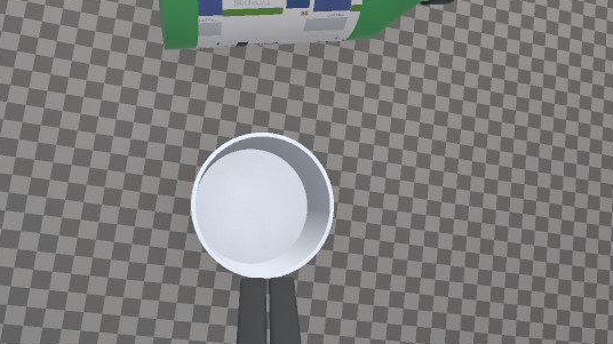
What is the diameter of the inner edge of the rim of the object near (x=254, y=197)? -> 6.4 cm.
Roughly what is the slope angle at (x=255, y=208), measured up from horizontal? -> 0 degrees.
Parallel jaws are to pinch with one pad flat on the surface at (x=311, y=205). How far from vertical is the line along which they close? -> 84 degrees.
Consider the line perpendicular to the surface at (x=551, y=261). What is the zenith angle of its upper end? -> 0 degrees.
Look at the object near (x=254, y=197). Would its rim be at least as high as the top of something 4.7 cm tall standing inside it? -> No.
